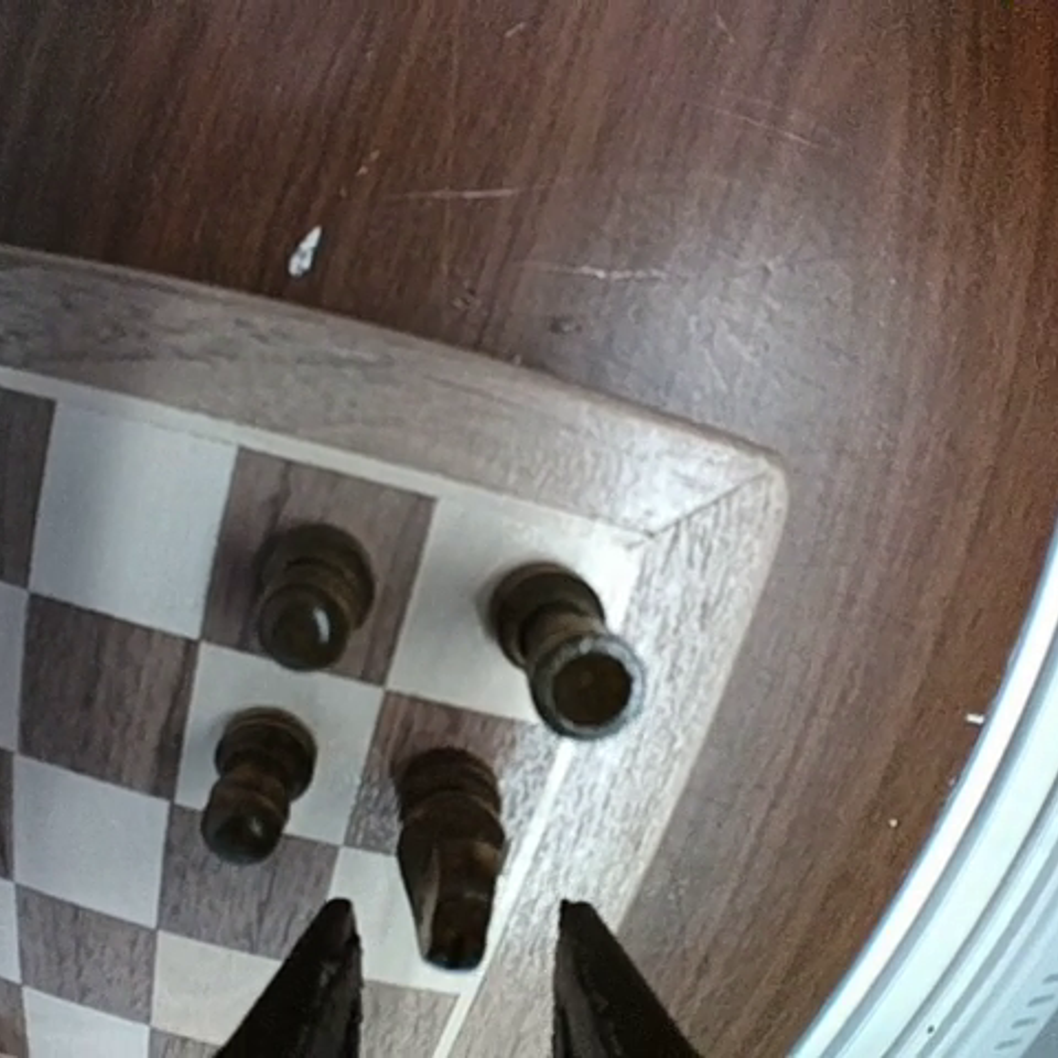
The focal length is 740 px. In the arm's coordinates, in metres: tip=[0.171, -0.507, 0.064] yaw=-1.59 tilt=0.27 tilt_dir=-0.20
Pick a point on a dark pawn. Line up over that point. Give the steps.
Dark pawn: at (267, 748)
Spot straight below the gripper: (460, 935)
Error right in the image: about -0.027 m
Error up in the image: about 0.021 m
Image right, in the arm's axes = (cos(yaw), sin(yaw)) = (cos(-1.59), sin(-1.59)) = (-0.019, -1.000)
Image up, in the arm's axes = (-sin(yaw), cos(yaw)) = (1.000, -0.019)
Move = error right * image right + error up * image up = -0.027 * (-0.019, -1.000) + 0.021 * (1.000, -0.019) = (0.022, 0.027) m
Goal = tip + move = (0.171, -0.507) + (0.022, 0.027) = (0.193, -0.480) m
Distance to move = sqrt(0.022^2 + 0.027^2) = 0.035 m
Already lined up (within 0.02 m)? 0.035 >= 0.02, so no
